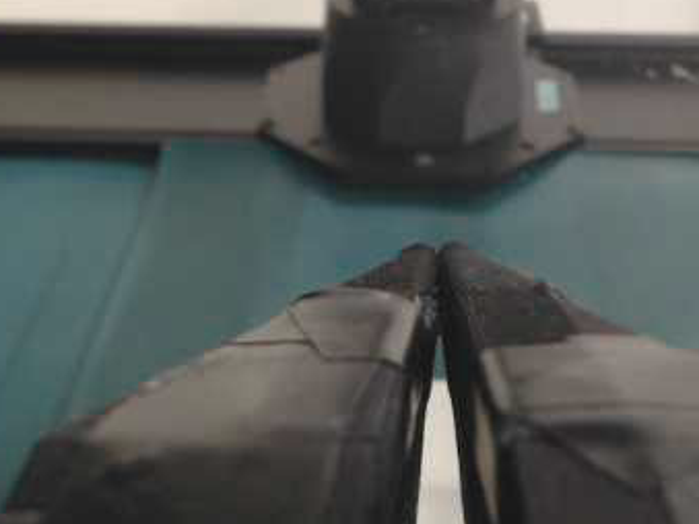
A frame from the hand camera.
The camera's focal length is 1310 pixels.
* **depth order the spot at (242, 174) vs the spot at (75, 322) - farther:** the spot at (242, 174)
* **depth order the spot at (141, 335) vs the spot at (211, 100) - farther:** the spot at (211, 100)
* **spatial distance the spot at (547, 178) to the spot at (211, 100):** 26.3 centimeters
* **Euclidean the spot at (75, 322)–the spot at (440, 64):** 25.7 centimeters
* **depth of the spot at (440, 64):** 77.6 centimeters
* **distance between the spot at (242, 174) and the spot at (141, 335):** 17.4 centimeters
